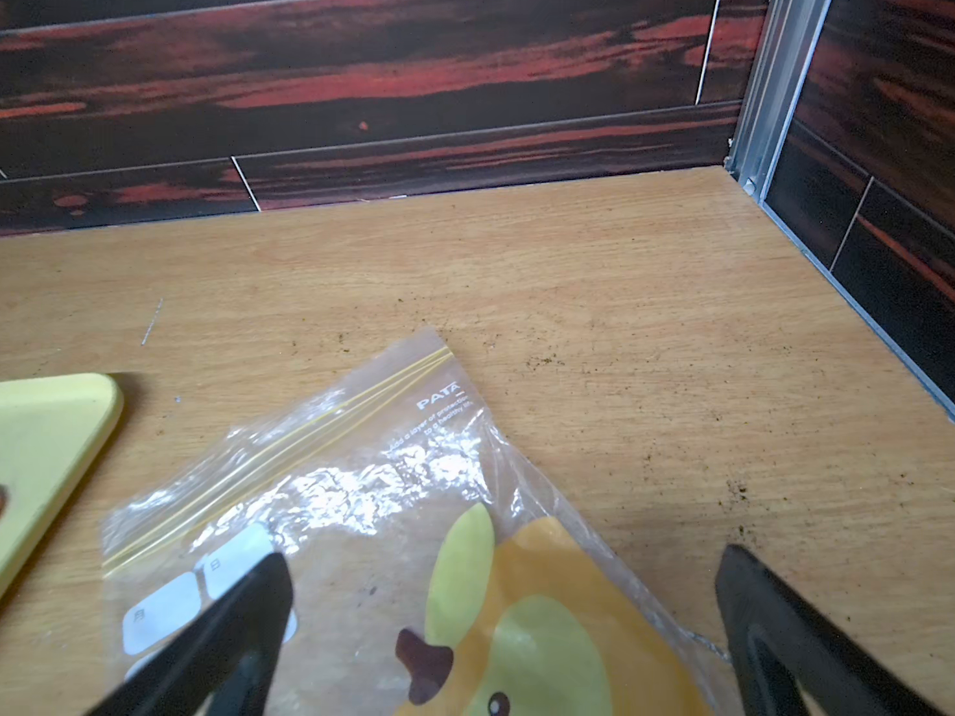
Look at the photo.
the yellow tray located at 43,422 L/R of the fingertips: left
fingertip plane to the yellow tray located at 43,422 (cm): 13.7
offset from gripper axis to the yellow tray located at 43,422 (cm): 26.3 to the left, 7.3 down
